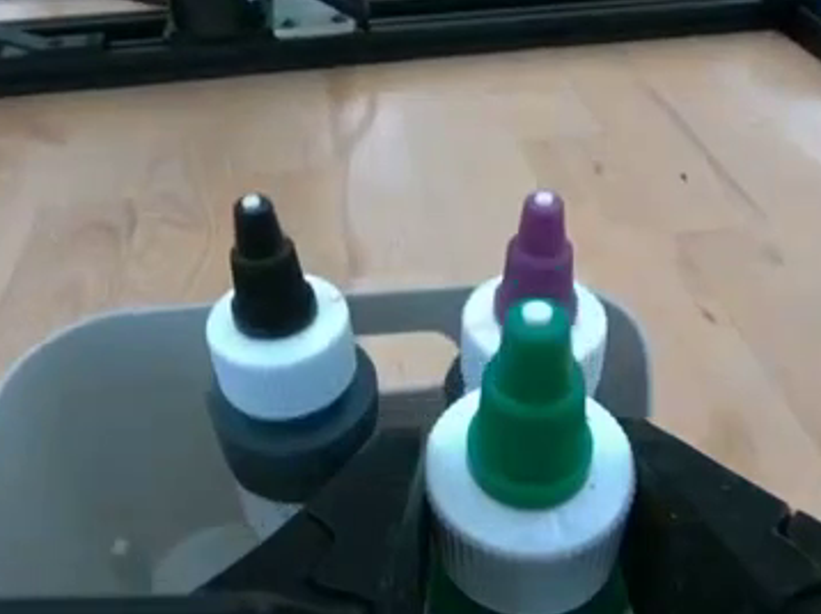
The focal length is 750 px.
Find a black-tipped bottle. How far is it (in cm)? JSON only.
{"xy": [294, 392], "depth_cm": 13.7}
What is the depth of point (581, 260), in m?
0.313
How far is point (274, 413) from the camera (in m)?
0.139
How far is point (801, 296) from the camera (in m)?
0.293
